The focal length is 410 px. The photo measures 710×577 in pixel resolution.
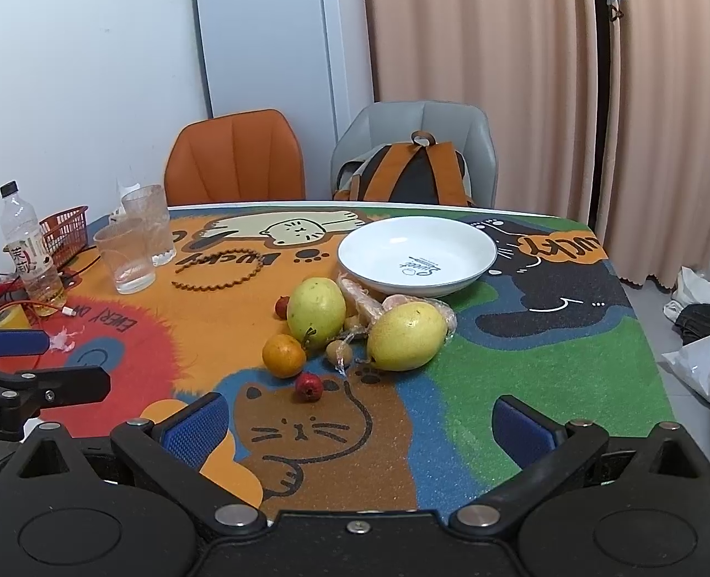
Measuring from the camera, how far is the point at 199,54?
1.30m

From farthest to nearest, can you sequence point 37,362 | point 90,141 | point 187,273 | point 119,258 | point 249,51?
point 249,51, point 90,141, point 187,273, point 119,258, point 37,362

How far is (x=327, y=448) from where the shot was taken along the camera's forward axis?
32.0 centimetres

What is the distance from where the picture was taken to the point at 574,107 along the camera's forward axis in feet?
4.66

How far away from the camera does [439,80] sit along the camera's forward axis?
157.3 centimetres

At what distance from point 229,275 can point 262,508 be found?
39.0 cm

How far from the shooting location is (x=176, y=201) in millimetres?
1281

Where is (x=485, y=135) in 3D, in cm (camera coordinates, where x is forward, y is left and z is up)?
(98.8, -34.0, 40.2)

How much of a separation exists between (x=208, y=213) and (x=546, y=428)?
0.87 m

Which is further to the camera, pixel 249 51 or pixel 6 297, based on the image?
pixel 249 51

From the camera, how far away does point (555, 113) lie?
1.49 m

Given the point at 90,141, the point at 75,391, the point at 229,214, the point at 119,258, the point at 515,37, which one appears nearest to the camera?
the point at 75,391

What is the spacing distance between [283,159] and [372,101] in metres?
0.58

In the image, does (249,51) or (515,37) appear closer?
(249,51)

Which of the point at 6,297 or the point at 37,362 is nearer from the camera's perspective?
the point at 37,362

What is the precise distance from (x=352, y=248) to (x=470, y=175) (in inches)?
22.70

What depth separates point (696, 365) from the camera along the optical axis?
1.10 m

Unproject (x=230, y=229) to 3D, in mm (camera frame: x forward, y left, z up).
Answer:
(754, 237, 112)

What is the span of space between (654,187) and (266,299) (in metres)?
1.80

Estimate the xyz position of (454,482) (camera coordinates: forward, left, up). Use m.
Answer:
(0.279, -0.075, -0.146)

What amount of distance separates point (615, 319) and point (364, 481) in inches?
13.78

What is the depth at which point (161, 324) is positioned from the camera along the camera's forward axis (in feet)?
1.62

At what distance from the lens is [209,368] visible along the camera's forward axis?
1.362ft
